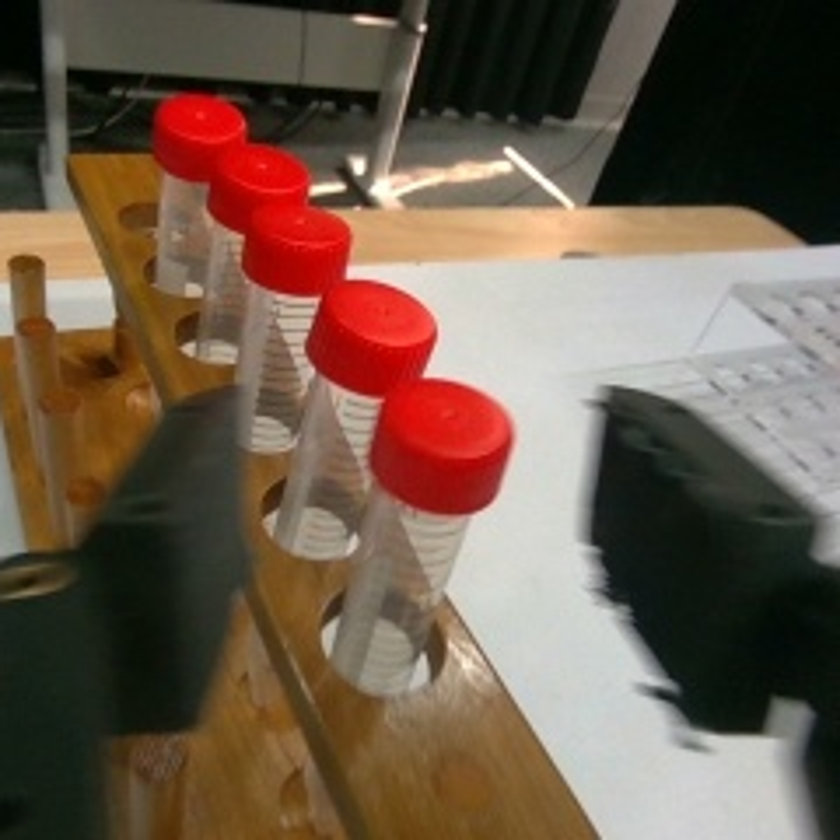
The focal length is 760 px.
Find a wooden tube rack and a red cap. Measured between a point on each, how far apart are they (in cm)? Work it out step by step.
Wooden tube rack: pixel (428, 761), depth ~ 12.2 cm
Red cap: pixel (446, 432), depth ~ 10.8 cm
Difference across the image ~ 5.3 cm
Depth difference = 12.2 - 10.8 = 1.4 cm
Total distance = sqrt(difference across the image**2 + depth difference**2) = sqrt(5.3**2 + 1.4**2) = 5.5 cm
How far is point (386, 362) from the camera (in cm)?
12.1
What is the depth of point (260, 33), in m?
1.58
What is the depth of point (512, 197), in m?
2.06
